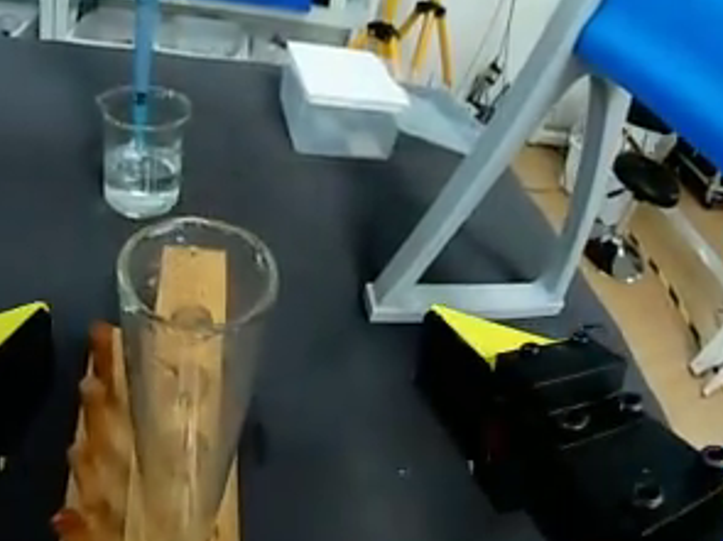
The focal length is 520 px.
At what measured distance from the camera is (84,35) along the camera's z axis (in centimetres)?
154.7

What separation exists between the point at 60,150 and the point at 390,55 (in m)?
1.424

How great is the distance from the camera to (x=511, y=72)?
257.5 cm

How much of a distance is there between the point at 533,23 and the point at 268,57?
59.05 inches

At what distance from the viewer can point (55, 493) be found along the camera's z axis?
0.204 meters

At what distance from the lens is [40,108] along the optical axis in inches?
16.32

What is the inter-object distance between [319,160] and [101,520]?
371 mm

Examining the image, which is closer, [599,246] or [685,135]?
[685,135]

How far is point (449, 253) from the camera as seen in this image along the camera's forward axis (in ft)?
1.404

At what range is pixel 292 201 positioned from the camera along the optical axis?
0.423m

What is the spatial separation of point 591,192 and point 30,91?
1.711 feet

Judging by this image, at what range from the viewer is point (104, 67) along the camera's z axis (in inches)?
19.93

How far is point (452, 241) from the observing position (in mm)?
441

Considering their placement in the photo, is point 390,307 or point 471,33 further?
point 471,33

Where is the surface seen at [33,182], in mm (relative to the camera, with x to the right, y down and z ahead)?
(-255, -59, 343)

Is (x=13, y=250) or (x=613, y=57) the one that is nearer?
(x=613, y=57)

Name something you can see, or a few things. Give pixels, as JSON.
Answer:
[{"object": "tube", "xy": [192, 370]}]

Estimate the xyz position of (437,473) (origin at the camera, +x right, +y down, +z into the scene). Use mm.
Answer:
(48, 118, 280)
